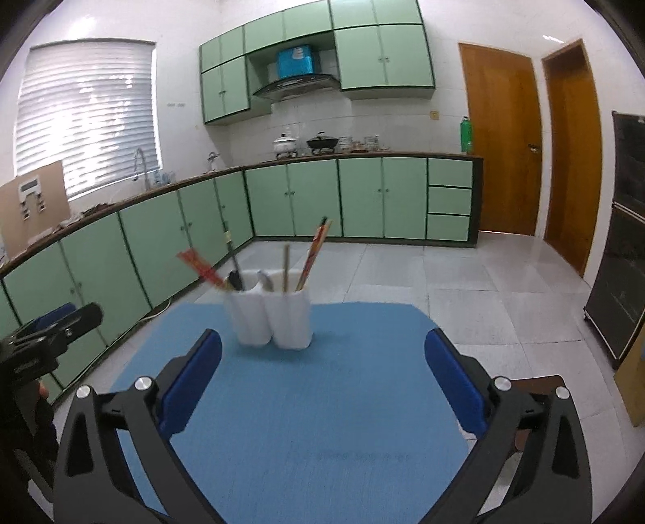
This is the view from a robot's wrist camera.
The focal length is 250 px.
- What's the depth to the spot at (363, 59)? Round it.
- 5 ft or so.
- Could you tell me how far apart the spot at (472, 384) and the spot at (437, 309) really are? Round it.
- roughly 4 ft
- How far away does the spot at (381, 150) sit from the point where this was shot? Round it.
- About 7 ft.
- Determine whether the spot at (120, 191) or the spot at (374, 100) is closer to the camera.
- The spot at (120, 191) is in front.
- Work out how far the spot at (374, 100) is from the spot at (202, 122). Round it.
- I'd say 6 ft.
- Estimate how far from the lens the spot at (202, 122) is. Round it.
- 7 ft or so.
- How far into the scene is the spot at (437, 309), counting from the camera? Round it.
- It's 4 ft away.
